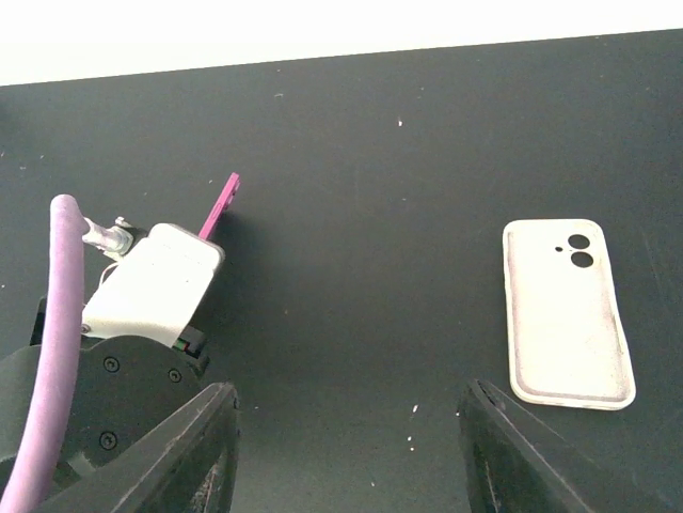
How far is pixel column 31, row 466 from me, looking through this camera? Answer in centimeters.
9.2

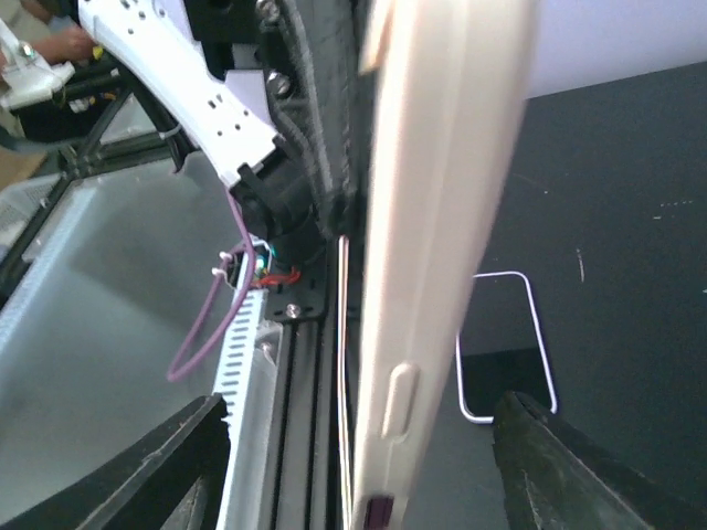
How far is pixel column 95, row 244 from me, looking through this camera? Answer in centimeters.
67.5

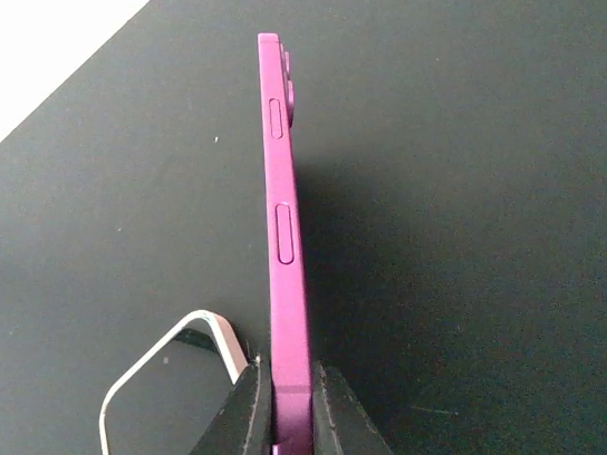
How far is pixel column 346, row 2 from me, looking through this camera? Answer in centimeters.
22.3

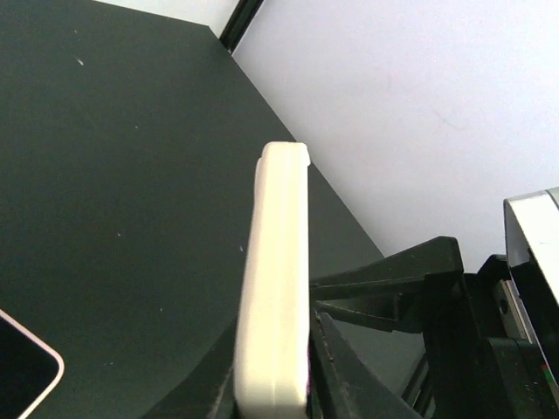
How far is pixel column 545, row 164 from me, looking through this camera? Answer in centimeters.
47.9

